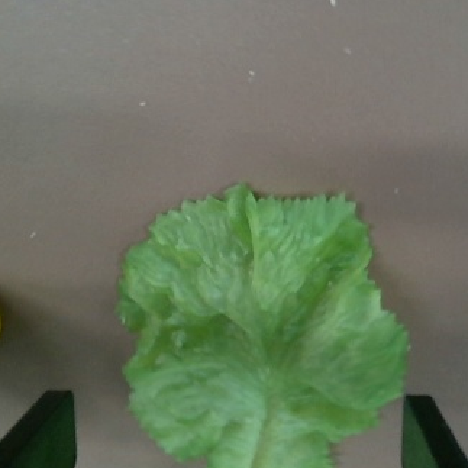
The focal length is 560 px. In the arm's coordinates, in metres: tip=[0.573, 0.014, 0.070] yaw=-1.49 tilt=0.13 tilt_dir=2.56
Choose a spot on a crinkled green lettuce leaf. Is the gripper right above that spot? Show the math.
Crinkled green lettuce leaf: at (268, 358)
Spot straight below the gripper: (263, 320)
Error right in the image ≈ 0.002 m
Error up in the image ≈ -0.017 m
Image right, in the arm's axes = (cos(yaw), sin(yaw)) = (cos(-1.49), sin(-1.49)) = (0.081, -0.997)
Image up, in the arm's axes = (-sin(yaw), cos(yaw)) = (0.997, 0.081)
Move = error right × image right + error up × image up = 0.002 × (0.081, -0.997) + (-0.017) × (0.997, 0.081) = (-0.017, -0.003) m
Goal = tip + move = (0.573, 0.014) + (-0.017, -0.003) = (0.556, 0.011) m
Distance to move = √((-0.017)² + (-0.003)²) = 0.017 m
Lined up (within 0.02 m)? 0.017 < 0.02, so yes
